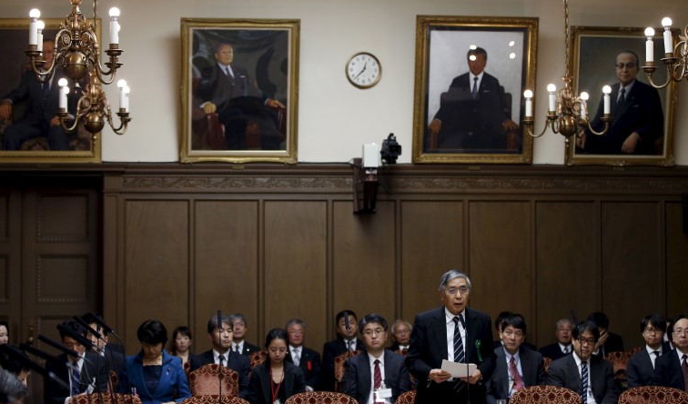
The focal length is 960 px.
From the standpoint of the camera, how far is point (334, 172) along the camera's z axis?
10.9 meters

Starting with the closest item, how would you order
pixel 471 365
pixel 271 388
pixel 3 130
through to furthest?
pixel 471 365 < pixel 271 388 < pixel 3 130

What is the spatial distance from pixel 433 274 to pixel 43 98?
188 inches

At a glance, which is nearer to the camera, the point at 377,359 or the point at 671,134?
the point at 377,359

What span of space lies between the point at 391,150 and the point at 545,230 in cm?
219

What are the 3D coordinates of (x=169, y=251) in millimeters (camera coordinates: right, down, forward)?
(-1951, 555, 10751)

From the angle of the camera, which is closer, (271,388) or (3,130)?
(271,388)

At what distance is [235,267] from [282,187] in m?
1.05

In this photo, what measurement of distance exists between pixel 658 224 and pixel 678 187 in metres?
0.49

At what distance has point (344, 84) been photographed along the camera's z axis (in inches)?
433

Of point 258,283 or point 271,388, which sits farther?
point 258,283

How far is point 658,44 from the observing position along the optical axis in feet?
36.2

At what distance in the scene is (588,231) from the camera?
442 inches

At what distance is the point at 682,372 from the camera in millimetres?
8301

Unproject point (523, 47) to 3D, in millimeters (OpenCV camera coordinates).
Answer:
(2032, -1744, 10851)

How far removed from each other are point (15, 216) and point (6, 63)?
173 centimetres

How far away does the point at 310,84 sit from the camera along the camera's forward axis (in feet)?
35.9

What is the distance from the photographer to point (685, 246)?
37.1 ft

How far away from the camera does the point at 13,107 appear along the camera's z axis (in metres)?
10.5

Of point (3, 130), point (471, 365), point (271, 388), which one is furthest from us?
point (3, 130)

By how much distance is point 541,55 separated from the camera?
11132 mm

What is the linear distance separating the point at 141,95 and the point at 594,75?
16.9 feet

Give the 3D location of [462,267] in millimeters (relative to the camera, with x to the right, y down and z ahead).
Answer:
(1370, 761, 11068)
